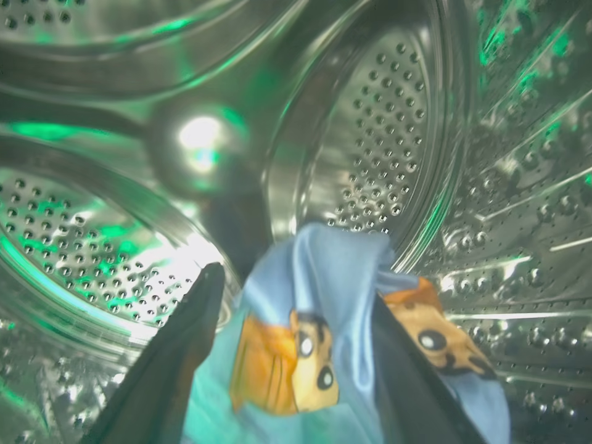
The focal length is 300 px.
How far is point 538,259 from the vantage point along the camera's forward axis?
219 millimetres

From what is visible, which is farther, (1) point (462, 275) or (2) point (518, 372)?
(1) point (462, 275)

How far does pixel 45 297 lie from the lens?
300mm

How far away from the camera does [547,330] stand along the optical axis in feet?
0.664

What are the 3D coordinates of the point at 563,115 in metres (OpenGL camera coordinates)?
(0.182, 0.073, -0.201)

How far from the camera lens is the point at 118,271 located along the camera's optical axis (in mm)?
315

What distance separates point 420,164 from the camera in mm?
308

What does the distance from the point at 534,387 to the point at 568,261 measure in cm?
8.6

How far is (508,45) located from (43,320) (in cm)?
48.9

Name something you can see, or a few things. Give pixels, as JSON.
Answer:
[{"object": "clothes", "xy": [326, 266]}]

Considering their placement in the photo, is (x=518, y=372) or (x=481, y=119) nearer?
(x=518, y=372)

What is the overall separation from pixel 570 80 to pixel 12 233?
18.65 inches

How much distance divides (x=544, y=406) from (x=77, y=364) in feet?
1.294

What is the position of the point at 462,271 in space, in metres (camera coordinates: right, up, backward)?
(0.155, -0.046, -0.286)

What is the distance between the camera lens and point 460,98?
272 millimetres

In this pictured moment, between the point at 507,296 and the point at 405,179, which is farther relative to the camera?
the point at 405,179

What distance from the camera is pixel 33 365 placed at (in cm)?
26.5

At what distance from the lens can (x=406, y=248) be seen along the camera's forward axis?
0.335 meters
